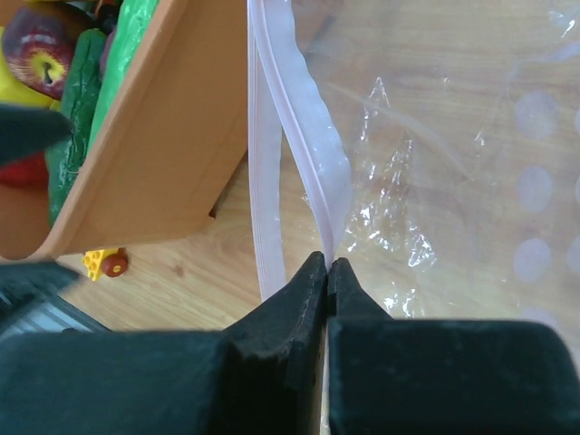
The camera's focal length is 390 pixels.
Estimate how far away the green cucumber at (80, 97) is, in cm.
30.9
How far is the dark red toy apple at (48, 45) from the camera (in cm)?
28.8
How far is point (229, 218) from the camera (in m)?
0.415
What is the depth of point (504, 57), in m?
0.296
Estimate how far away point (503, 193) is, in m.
0.294
